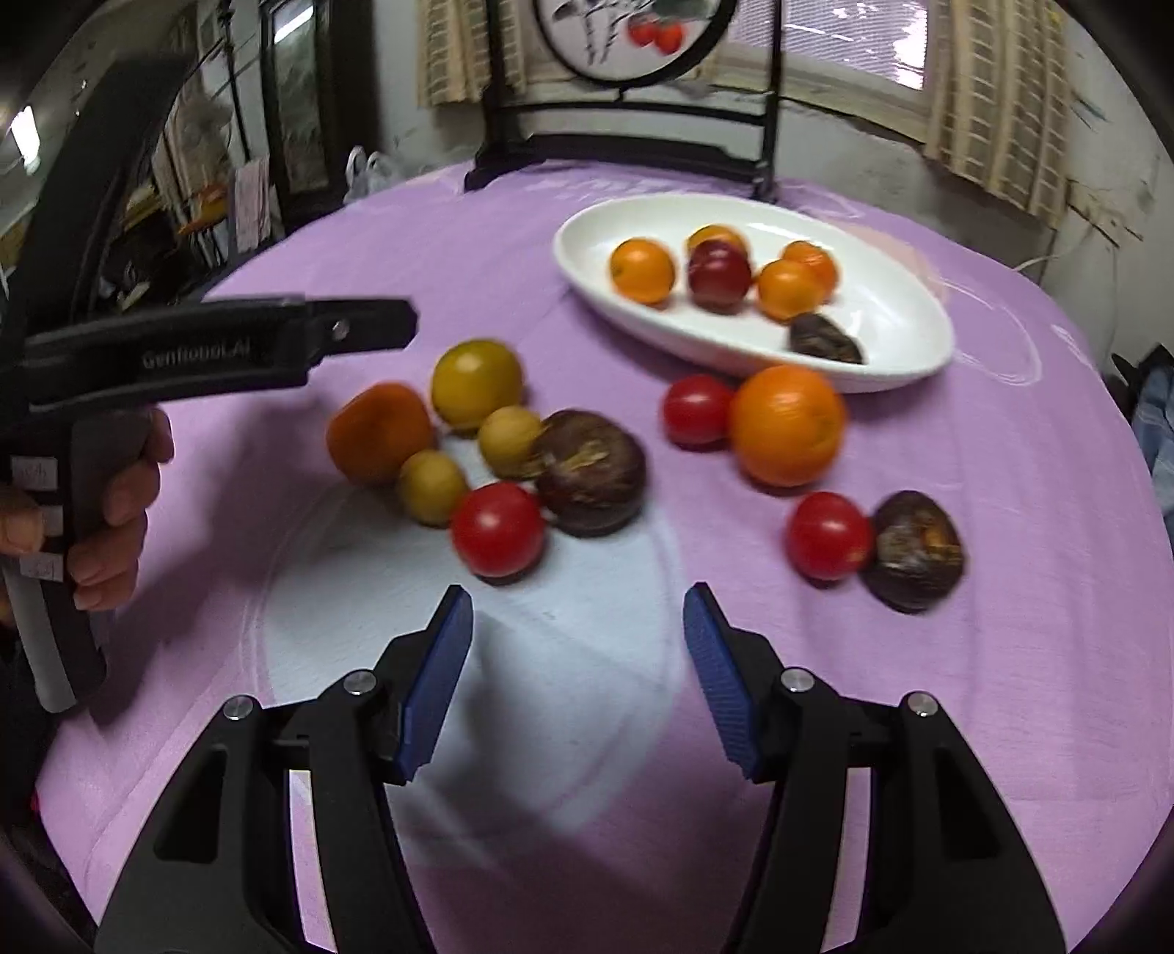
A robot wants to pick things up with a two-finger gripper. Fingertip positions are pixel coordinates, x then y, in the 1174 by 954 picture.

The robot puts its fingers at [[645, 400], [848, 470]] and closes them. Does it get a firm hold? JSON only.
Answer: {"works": true}

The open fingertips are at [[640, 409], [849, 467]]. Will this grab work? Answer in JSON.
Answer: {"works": true}

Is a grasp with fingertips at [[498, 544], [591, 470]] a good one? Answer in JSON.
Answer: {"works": false, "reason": "too_narrow"}

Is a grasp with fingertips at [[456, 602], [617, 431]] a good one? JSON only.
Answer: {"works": true}

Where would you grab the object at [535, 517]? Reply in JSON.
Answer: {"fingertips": [[441, 568], [662, 466]]}

